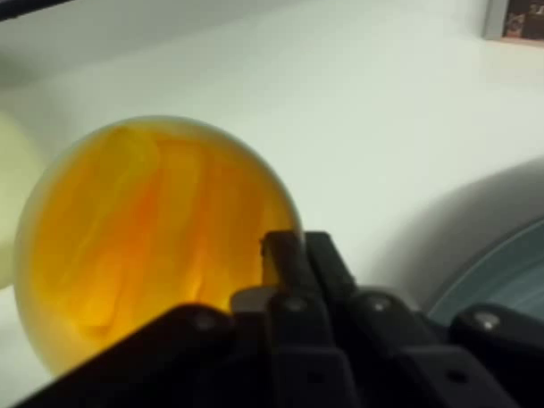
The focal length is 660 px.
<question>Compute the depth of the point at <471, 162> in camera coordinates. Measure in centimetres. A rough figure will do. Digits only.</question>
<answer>34</answer>
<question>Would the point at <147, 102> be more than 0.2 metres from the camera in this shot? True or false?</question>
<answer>True.</answer>
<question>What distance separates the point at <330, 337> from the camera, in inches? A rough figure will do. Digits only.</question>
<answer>5</answer>
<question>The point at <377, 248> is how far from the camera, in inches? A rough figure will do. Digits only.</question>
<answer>13</answer>
